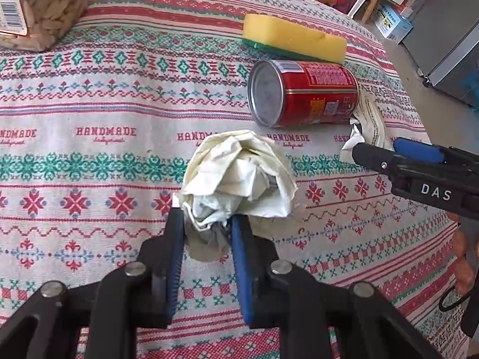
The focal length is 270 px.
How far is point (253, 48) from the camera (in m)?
0.26
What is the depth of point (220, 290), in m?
0.15
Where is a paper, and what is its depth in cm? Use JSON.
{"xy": [237, 171], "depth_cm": 10.8}
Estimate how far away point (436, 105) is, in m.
1.00
